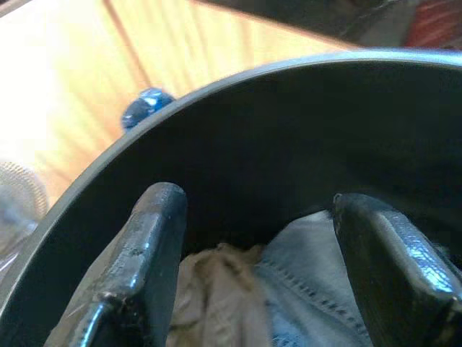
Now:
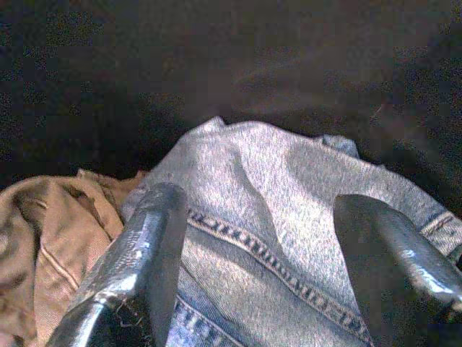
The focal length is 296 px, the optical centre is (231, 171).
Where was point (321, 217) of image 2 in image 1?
hidden
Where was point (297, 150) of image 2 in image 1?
hidden
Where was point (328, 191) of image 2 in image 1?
hidden
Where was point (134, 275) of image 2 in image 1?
on the gripper
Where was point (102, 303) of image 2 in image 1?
on the gripper
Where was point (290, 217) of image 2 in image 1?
hidden
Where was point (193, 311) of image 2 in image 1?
out of view
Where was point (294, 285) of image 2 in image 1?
out of view
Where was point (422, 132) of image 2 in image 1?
out of view
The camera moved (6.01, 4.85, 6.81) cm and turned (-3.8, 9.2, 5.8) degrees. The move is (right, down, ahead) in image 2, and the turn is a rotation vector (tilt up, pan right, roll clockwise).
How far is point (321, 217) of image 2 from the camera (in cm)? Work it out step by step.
Match in image 1: hidden, so can't triangulate
Depth by eye ≈ 20.1 cm
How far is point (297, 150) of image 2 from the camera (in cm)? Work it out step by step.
Match in image 1: hidden, so can't triangulate
Depth by eye ≈ 21.8 cm
